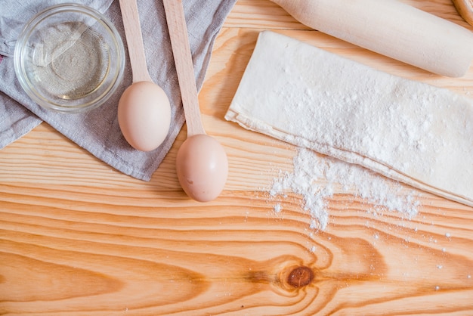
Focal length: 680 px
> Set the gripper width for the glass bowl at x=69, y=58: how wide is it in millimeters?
~90 mm.
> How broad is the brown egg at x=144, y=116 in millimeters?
~42 mm.
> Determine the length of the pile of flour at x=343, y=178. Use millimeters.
~121 mm.
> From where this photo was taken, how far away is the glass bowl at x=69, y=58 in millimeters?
~567 mm.
